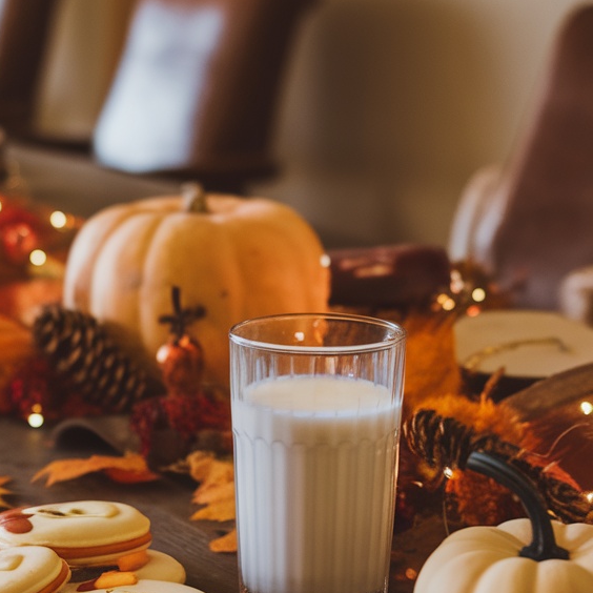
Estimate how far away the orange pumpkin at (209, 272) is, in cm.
114.1
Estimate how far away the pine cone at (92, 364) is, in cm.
110.5
